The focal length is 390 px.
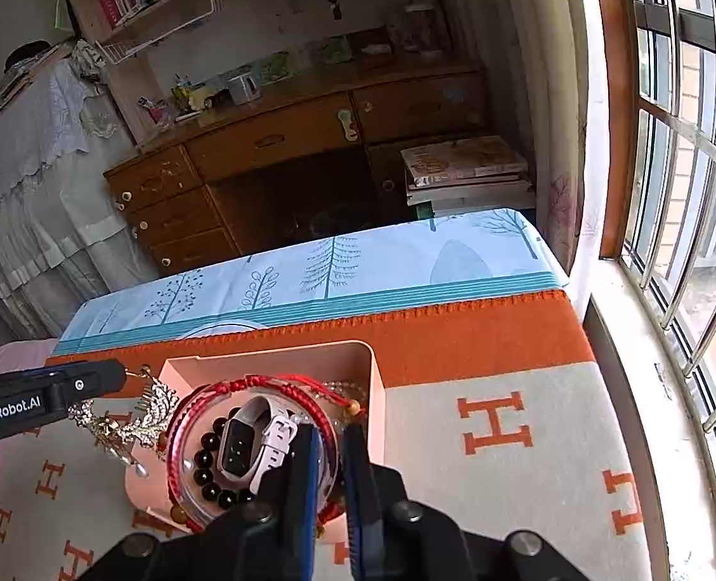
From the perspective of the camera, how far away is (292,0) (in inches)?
44.12

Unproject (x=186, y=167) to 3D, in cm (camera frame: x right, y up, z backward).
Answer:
(-50.0, 38.0, -103.8)

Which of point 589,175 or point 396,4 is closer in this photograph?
point 589,175

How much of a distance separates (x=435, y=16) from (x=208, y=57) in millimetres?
884

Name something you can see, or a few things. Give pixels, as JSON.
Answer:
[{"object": "braided red cord bracelet", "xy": [264, 386]}, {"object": "white-strapped smart band", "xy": [252, 436]}]

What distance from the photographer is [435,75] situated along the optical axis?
33.11 inches

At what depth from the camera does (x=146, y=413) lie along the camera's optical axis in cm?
18.9

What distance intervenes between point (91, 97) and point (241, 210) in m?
0.75

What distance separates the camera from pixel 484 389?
258mm

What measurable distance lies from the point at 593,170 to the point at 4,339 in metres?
2.59

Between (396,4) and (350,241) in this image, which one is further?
(396,4)

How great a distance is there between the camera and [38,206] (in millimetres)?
1031

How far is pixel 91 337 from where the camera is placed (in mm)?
446

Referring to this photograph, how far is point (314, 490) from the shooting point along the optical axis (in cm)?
8.6

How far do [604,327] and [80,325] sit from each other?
0.95 meters

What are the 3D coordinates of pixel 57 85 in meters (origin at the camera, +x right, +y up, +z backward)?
(-1.024, 0.775, -0.916)

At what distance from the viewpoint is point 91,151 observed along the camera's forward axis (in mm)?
1076

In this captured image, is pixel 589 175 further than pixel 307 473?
Yes
